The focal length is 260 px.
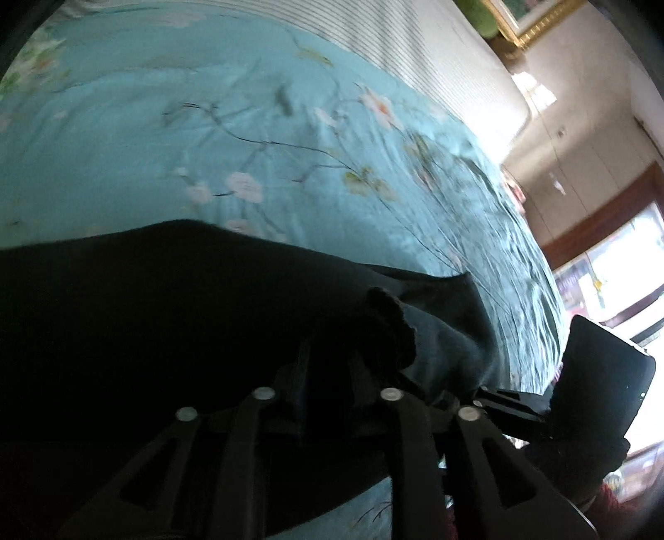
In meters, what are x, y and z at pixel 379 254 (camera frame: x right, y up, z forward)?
(0.047, 0.022, 0.227)

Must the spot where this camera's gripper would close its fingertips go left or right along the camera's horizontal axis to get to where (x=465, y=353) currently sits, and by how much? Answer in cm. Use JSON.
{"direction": "right", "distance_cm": 9.7}

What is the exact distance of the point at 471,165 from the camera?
1.709ft

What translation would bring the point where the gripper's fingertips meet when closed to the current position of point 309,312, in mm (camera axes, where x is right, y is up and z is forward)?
(-8, 20, -15)

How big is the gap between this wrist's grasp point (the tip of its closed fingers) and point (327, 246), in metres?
0.091

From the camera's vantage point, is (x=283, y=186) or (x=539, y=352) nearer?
(x=283, y=186)

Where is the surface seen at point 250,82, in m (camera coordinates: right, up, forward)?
(-0.090, 0.233, 0.228)

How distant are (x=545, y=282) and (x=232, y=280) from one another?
0.747 m

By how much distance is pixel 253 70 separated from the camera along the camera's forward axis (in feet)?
0.770

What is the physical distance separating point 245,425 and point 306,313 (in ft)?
0.201

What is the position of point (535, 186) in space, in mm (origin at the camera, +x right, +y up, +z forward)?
(1635, 731, 1417)

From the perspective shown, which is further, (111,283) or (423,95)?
(423,95)

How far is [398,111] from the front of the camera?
0.400 metres

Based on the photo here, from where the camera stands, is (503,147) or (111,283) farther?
(503,147)

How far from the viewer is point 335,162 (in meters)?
0.247

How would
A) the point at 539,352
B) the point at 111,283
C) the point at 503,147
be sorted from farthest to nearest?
the point at 503,147, the point at 539,352, the point at 111,283

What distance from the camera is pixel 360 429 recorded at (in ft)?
0.216

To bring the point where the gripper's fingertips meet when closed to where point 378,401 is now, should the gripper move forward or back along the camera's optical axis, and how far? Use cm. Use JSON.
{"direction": "back", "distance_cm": 5.9}

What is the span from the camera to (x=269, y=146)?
208 millimetres

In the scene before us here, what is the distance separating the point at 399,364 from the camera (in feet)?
0.372

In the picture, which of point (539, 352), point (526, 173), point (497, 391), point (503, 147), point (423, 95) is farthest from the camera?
point (526, 173)

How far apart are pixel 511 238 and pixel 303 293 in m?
0.554

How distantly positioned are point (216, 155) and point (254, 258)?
0.119 m

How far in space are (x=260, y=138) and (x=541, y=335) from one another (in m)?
0.545

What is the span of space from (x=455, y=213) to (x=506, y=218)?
28.6cm

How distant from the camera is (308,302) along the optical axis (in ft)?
0.385

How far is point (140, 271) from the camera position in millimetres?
97
